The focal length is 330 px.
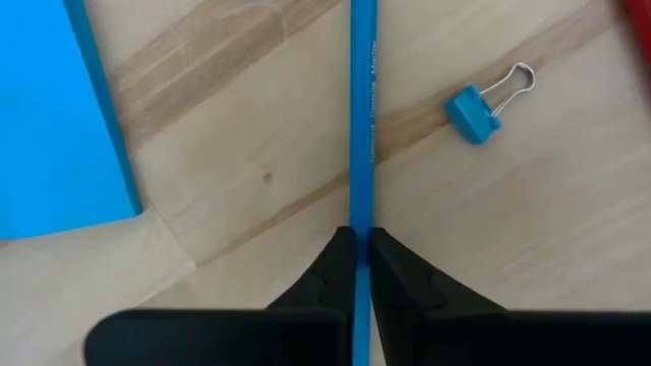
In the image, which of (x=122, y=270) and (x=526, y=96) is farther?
(x=122, y=270)

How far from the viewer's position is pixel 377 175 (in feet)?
0.343

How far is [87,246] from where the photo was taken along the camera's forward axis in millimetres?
122

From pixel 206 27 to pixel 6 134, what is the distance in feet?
0.241

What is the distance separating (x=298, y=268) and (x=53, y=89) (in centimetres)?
9.6

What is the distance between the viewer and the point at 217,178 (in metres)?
0.110

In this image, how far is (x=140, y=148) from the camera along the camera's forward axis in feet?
0.363

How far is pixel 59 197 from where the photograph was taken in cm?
10.9

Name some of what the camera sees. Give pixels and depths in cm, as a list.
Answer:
- small blue binder clip (475, 110): 9.2 cm
- blue square notepad (56, 121): 10.4 cm
- thin blue pencil (362, 121): 9.8 cm

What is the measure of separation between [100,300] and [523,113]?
0.163m

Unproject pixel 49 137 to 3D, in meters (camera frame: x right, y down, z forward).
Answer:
(-0.089, -0.015, 0.105)

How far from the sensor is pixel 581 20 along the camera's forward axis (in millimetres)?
88

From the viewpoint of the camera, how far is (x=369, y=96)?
0.316ft

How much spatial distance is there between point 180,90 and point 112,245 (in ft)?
0.209

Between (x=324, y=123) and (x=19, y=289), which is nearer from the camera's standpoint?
(x=324, y=123)

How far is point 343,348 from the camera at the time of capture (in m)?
0.037

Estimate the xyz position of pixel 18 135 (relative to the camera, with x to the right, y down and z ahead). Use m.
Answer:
(-0.099, -0.016, 0.105)

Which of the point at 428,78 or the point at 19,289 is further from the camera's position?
the point at 19,289
